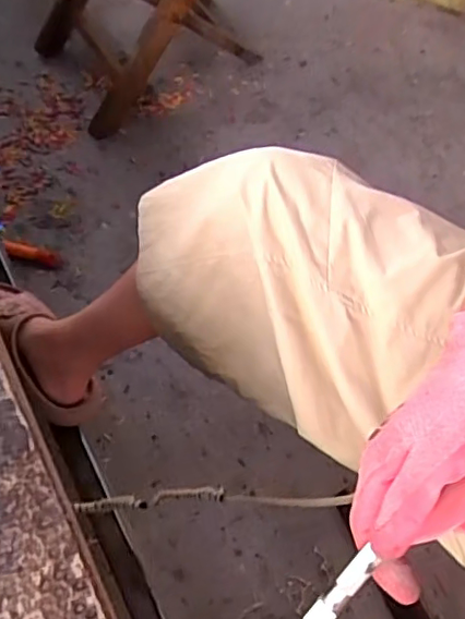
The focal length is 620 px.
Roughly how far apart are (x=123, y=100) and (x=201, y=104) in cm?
15.6

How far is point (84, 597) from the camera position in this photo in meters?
0.36

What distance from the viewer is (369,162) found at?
4.057 feet

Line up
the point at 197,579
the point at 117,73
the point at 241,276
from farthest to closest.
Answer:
the point at 117,73
the point at 197,579
the point at 241,276

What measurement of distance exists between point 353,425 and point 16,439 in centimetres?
28.2

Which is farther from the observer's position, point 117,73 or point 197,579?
point 117,73

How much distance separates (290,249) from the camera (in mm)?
555

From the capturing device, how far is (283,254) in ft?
1.83

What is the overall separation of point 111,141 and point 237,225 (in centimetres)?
76.2

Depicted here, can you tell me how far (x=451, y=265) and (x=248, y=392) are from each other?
0.909 ft

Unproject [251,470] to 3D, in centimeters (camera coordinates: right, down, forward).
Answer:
(3.0, 24.4, 93.8)

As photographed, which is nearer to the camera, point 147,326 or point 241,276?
point 241,276

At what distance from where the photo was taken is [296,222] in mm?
552

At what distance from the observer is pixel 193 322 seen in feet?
2.21

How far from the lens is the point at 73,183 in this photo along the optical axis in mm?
1214

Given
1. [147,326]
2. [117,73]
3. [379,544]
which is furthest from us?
[117,73]

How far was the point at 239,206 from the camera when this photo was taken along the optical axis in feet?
1.90

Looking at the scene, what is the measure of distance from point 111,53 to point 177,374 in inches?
29.53

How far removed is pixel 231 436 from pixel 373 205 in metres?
0.53

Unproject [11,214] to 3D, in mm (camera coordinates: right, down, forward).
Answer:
(-411, -178, 1189)

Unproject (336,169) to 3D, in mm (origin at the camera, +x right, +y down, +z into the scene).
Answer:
(98, -132, 578)

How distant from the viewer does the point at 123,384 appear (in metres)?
1.02

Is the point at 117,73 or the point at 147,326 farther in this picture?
the point at 117,73
